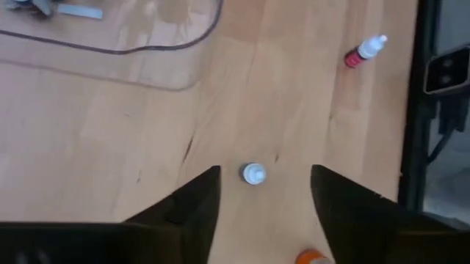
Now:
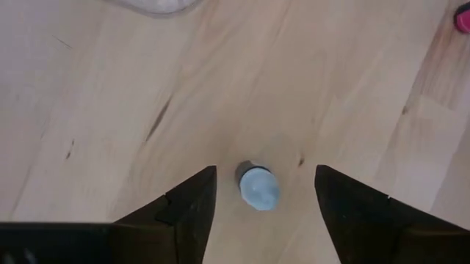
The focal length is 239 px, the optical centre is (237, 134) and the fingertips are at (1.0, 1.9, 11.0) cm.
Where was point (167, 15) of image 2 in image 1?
[182, 89]
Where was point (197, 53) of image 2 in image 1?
[203, 107]
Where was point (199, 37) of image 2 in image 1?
[202, 98]
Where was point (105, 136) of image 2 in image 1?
[158, 165]
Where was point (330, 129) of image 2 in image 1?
[289, 135]
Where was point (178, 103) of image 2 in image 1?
[197, 137]
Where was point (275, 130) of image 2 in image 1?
[257, 141]
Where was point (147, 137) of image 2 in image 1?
[183, 160]
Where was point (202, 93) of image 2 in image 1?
[210, 129]
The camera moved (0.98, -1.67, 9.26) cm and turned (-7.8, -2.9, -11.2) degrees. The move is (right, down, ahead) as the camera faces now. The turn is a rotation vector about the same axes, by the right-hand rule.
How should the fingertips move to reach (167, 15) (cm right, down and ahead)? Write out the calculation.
In image 1: (182, 89)
Lens distortion: small
With the camera's turn undone = (182, 89) rotated by (7.8, 2.9, 11.2) degrees = (206, 46)
Disparity in x = 206 − 167 = 39 px
Pixels from centre = 206 − 237 = -31 px
Depth = (focal length × move right − pixels from centre × move ahead) ÷ disparity = (239 × 0.98 − (-31) × 9.26) ÷ 39 = (234.22 − (-287.06)) ÷ 39 = 521.28 ÷ 39 = 13.4 cm
Right of the camera = (x − centre x) × depth ÷ focal length = (167 − 237) × 13.4 ÷ 239 = -3.9 cm
Down from the camera = (y − centre y) × depth ÷ focal length = (15 − 134) × 13.4 ÷ 239 = -6.7 cm
Offset = (right, down, depth) − fingertips = (-3.9, -6.7, 13.4) − (1.0, 1.9, 11.0) = (-4.9, -8.6, 2.4) cm
Between the fingers? no
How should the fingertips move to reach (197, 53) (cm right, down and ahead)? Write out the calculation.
In image 1: (203, 107)
Lens distortion: small
With the camera's turn undone = (203, 107) rotated by (7.8, 2.9, 11.2) degrees = (224, 69)
Disparity in x = 224 − 197 = 27 px
Pixels from centre = 224 − 237 = -13 px
Depth = (focal length × move right − pixels from centre × move ahead) ÷ disparity = (239 × 0.98 − (-13) × 9.26) ÷ 27 = (234.22 − (-120.38)) ÷ 27 = 354.6 ÷ 27 = 13.1 cm
Right of the camera = (x − centre x) × depth ÷ focal length = (197 − 237) × 13.1 ÷ 239 = -2.2 cm
Down from the camera = (y − centre y) × depth ÷ focal length = (53 − 134) × 13.1 ÷ 239 = -4.4 cm
Offset = (right, down, depth) − fingertips = (-2.2, -4.4, 13.1) − (1.0, 1.9, 11.0) = (-3.2, -6.3, 2.1) cm
Between the fingers? no
